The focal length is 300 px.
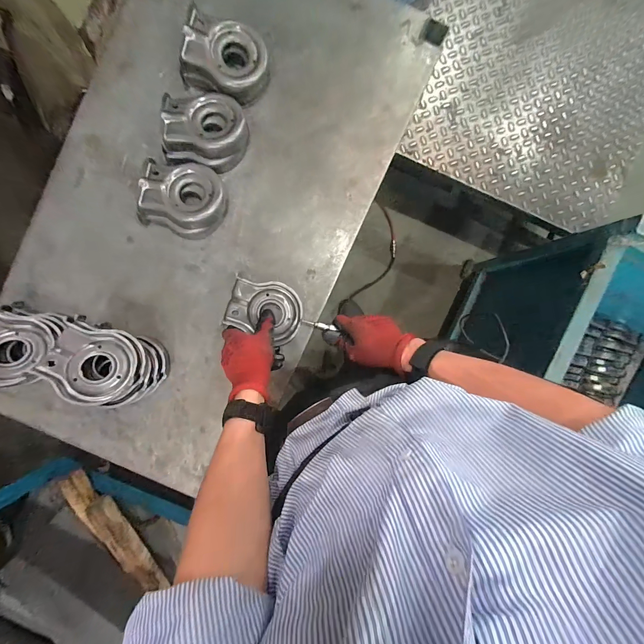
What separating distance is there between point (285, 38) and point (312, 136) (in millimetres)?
164

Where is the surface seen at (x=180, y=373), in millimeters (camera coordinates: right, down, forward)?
(-242, 88, 518)

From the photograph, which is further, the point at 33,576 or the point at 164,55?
the point at 33,576

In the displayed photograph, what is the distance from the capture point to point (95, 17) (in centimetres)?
52.7

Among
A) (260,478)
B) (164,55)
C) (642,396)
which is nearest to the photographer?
(260,478)

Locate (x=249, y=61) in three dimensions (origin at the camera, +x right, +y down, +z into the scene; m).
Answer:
(-0.113, -0.405, 0.472)

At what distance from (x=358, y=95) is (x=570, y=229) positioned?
852mm

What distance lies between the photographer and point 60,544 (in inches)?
48.79

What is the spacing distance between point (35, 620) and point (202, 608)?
162.3 cm

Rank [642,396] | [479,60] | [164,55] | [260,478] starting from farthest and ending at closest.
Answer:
[642,396] → [479,60] → [164,55] → [260,478]

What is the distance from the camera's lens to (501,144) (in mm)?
944

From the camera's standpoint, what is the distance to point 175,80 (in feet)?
1.698

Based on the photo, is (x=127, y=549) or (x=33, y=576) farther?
(x=33, y=576)

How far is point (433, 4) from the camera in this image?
0.924m

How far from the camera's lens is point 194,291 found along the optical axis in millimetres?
516

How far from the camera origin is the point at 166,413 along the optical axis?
51.8 centimetres

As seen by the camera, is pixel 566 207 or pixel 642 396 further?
pixel 642 396

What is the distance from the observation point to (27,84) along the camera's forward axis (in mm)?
948

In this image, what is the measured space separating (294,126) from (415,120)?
61.2 centimetres

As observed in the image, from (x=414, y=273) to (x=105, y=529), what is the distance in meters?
1.423

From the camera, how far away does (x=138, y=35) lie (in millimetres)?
489

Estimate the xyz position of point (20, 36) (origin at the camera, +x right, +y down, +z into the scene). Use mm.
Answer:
(-874, -827, 880)

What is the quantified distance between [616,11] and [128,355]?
1595mm
